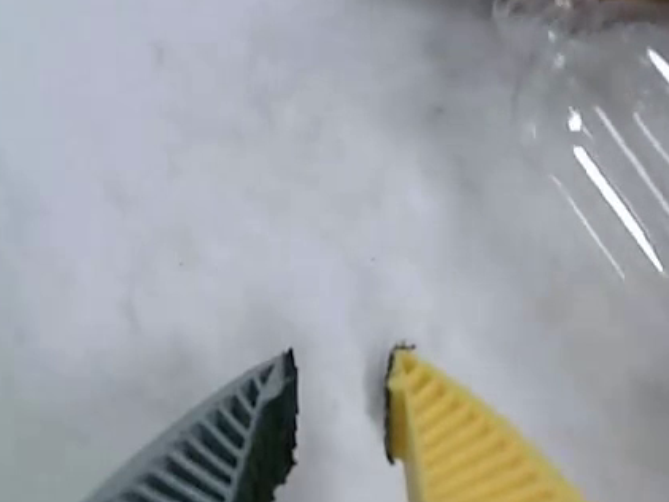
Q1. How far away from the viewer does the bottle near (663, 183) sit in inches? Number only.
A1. 6.3

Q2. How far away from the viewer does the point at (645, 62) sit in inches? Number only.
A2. 6.6

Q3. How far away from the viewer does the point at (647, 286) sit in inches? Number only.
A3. 6.1

